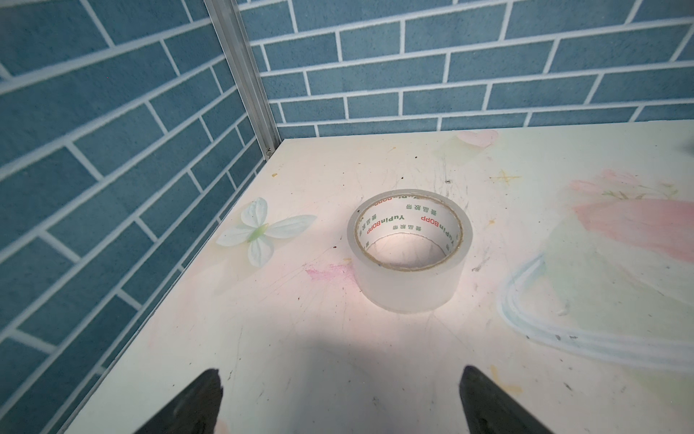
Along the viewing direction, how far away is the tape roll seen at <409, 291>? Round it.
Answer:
17 centimetres
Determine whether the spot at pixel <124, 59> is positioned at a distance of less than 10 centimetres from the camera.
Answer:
no
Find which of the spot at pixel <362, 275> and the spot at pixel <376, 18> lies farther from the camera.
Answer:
the spot at pixel <376, 18>
